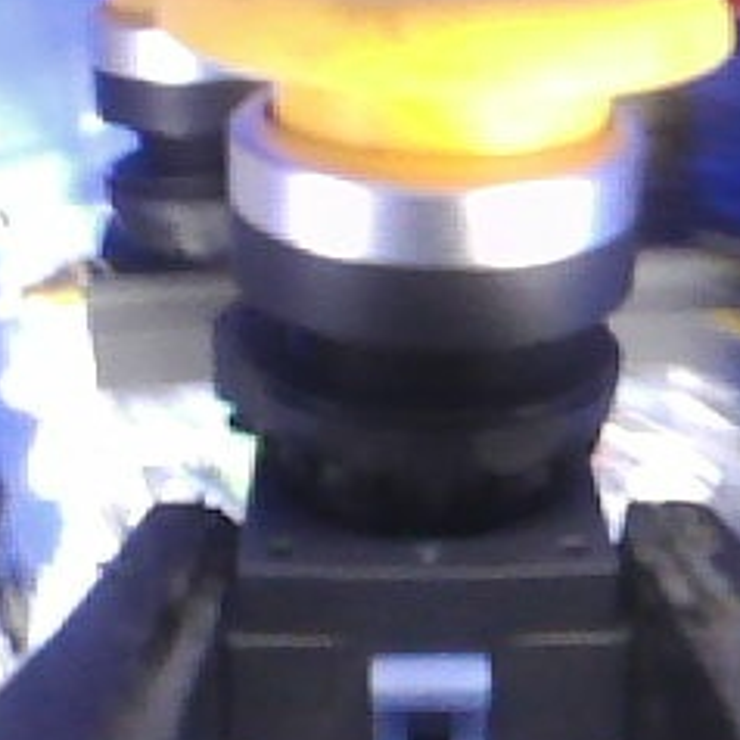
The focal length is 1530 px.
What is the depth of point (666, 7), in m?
0.101
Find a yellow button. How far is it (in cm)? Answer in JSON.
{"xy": [399, 32], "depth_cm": 9.7}
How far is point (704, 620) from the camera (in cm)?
9.9
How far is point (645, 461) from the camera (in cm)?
17.9
